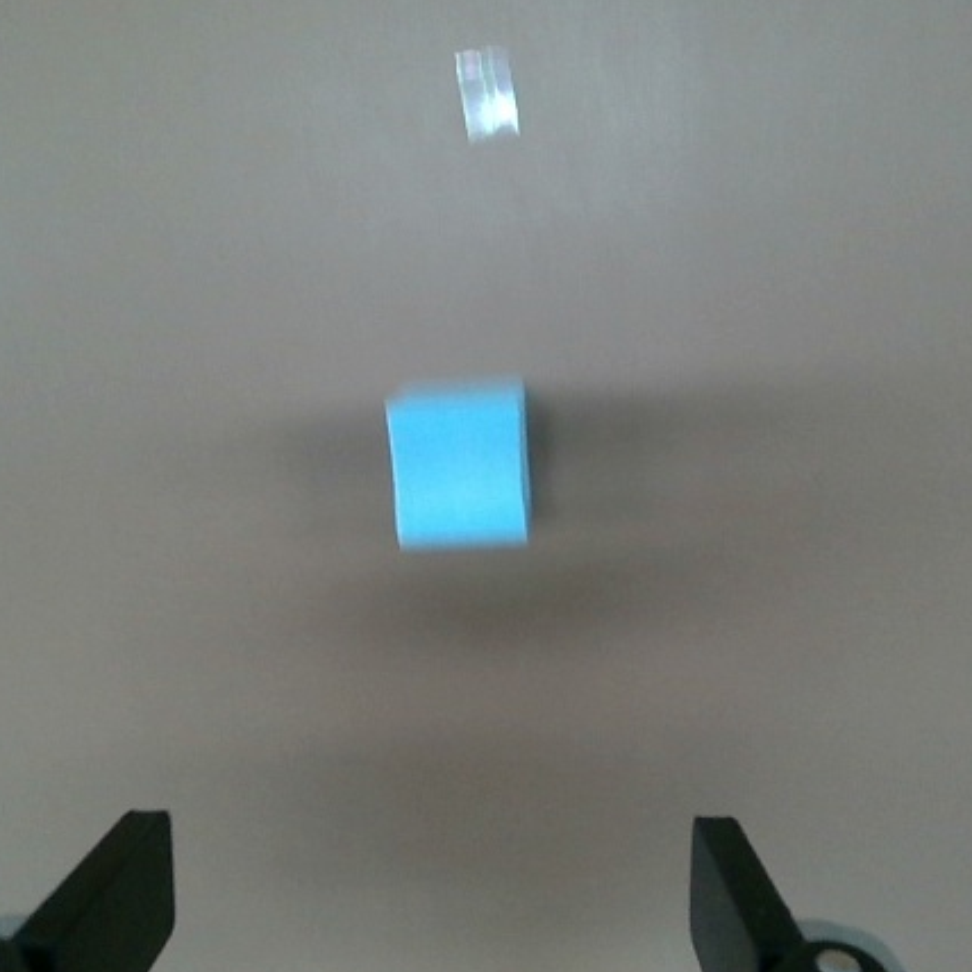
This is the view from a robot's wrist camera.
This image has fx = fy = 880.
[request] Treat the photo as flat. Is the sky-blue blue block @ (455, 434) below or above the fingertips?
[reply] above
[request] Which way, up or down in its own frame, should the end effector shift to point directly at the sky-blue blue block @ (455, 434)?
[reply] up
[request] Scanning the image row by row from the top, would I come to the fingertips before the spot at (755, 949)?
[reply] yes
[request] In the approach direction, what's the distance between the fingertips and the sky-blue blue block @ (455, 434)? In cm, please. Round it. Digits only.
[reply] 22
